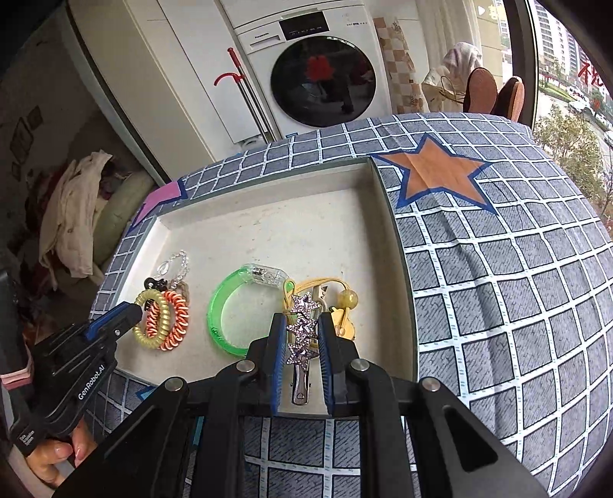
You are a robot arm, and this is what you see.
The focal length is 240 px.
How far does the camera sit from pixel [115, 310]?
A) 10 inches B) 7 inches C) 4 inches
B) 7 inches
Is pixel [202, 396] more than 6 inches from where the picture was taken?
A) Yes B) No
B) No
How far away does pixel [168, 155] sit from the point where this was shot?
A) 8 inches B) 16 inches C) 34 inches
C) 34 inches
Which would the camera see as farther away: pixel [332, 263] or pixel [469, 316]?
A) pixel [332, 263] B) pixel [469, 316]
A) pixel [332, 263]
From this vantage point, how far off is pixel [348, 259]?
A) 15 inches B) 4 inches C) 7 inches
C) 7 inches
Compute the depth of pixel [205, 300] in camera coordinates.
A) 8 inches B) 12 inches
A) 8 inches
